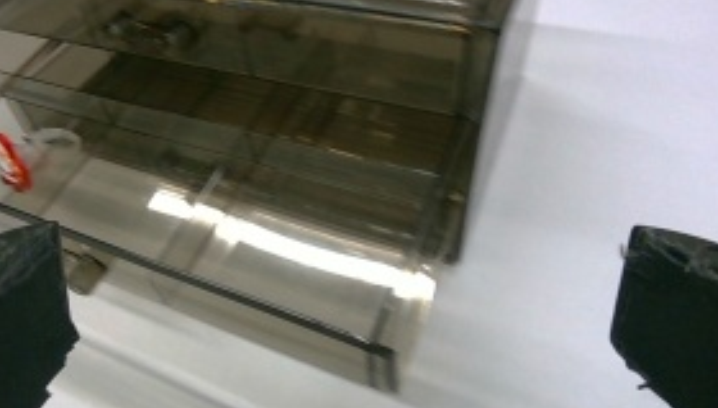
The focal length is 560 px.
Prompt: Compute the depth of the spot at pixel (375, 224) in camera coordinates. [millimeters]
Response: Its depth is about 240 millimetres.

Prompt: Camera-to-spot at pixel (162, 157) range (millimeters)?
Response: It's about 248 millimetres away.

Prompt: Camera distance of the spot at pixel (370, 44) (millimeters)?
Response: I'd estimate 168 millimetres.

